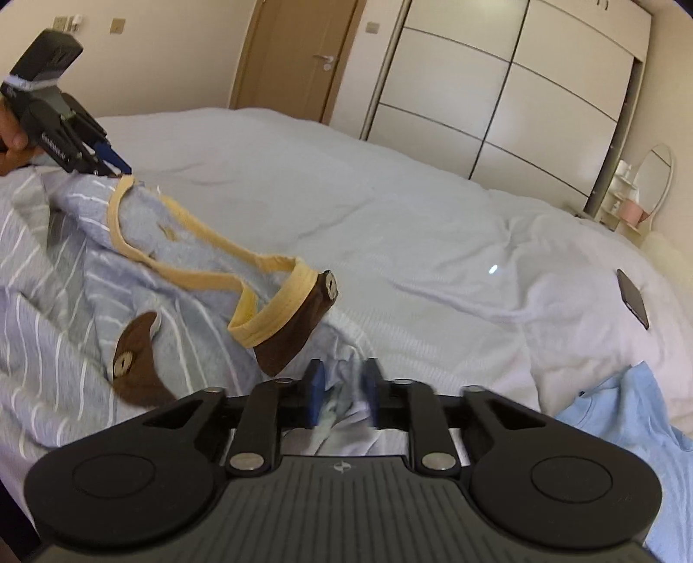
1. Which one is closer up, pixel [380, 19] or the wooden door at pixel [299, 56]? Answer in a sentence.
Measured from the camera, the closer of pixel [380, 19] and the wooden door at pixel [299, 56] is pixel [380, 19].
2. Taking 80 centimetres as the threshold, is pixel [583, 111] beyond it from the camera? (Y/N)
Y.
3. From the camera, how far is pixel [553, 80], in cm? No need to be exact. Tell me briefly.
From the lens, pixel [553, 80] is about 139 centimetres away.
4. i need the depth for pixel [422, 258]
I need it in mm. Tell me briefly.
The distance from the camera to pixel [422, 258] is 412 millimetres.
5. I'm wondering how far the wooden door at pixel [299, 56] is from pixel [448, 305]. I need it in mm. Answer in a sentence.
The estimated distance from the wooden door at pixel [299, 56] to pixel [448, 305] is 2465 millimetres.
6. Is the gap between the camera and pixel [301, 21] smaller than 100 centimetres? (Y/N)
N.
